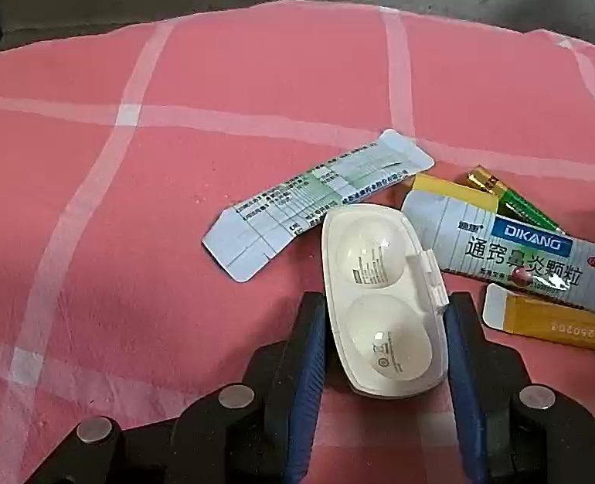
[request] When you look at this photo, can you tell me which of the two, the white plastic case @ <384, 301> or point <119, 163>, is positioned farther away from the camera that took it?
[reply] Point <119, 163>.
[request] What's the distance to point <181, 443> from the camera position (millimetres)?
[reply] 75 mm.
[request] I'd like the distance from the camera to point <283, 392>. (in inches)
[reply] 3.5 in.
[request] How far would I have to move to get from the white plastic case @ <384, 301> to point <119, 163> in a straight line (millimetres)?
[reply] 98 mm.
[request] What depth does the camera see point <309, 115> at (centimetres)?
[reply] 17.3 cm.
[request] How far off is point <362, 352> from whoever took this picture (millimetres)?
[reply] 117 mm.
